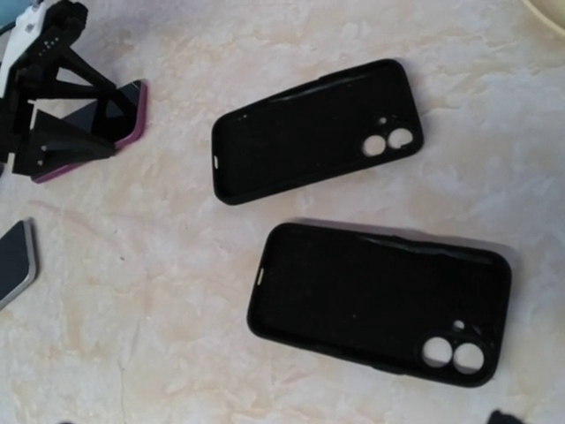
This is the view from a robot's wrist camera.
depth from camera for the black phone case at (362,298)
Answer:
Somewhere near 26.2 centimetres.
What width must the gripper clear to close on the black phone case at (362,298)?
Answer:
Close to 7.6 centimetres.
